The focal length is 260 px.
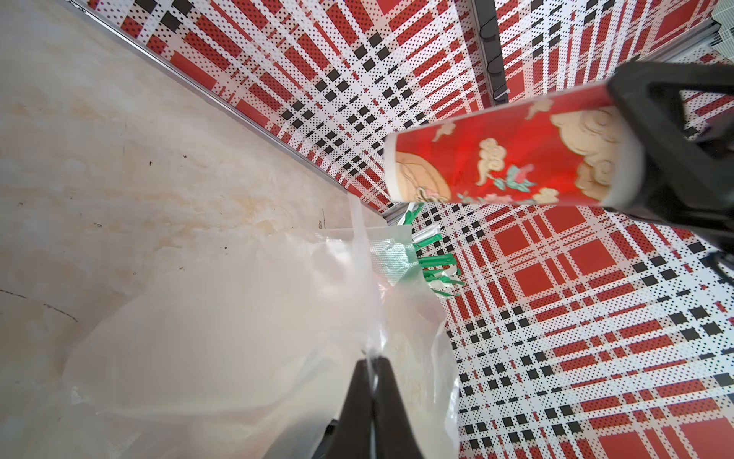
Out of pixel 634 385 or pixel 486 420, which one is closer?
pixel 634 385

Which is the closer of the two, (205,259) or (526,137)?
(526,137)

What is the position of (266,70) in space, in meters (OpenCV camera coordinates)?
(-0.198, -0.276, 0.486)

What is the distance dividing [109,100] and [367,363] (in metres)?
0.41

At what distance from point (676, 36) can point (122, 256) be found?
1.15m

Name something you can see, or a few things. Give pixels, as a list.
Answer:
- empty bag [237, 318]

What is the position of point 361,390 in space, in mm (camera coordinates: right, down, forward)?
(-3, 45, 76)

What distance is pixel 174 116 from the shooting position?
1.187 feet

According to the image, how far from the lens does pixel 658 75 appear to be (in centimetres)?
13.5

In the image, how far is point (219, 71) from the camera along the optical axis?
468 mm

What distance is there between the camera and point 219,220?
352 millimetres

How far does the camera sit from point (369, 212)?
85.4 cm

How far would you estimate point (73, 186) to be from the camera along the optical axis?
239mm

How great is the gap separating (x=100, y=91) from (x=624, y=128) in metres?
0.49

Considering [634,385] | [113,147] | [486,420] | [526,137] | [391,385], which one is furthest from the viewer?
[486,420]

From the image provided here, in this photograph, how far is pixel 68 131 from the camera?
25.3cm

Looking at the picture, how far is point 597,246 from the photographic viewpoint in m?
0.63

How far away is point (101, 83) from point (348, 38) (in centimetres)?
36.1
